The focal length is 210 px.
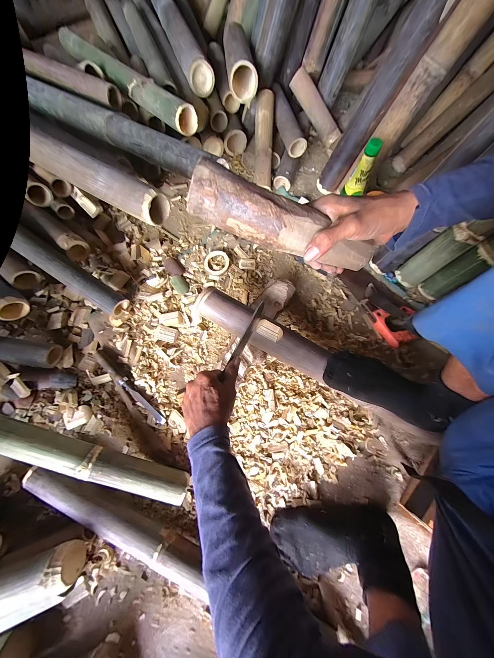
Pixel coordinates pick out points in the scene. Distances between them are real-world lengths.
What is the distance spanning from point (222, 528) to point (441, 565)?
0.276m

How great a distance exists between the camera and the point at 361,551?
14.37 inches

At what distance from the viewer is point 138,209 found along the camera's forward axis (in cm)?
38.7

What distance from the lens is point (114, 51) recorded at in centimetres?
77.2

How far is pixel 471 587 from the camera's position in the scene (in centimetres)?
23.7

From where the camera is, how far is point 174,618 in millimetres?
419

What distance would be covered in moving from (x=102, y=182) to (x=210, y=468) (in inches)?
20.29

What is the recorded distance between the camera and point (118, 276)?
0.603 m

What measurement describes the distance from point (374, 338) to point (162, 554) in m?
0.651

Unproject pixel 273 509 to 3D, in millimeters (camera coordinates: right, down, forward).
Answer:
(57, 387, 458)

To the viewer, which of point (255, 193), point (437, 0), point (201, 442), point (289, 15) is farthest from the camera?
point (289, 15)

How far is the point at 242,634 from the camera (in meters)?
0.180

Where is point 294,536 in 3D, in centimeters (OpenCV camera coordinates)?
(9.5, 41.2, 42.5)

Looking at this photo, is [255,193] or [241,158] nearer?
[255,193]

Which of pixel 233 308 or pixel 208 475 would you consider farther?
pixel 233 308

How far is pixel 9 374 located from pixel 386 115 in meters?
1.098

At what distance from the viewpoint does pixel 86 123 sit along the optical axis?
51.9cm

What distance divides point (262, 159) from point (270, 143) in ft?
0.225

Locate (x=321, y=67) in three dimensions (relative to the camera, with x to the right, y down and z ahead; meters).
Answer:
(0.232, -0.821, 0.671)

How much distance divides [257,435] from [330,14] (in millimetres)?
1106

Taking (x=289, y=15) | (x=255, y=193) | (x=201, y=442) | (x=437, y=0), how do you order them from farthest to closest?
(x=289, y=15) > (x=437, y=0) > (x=201, y=442) > (x=255, y=193)

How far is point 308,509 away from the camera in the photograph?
449 mm

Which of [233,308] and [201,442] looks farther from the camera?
[233,308]
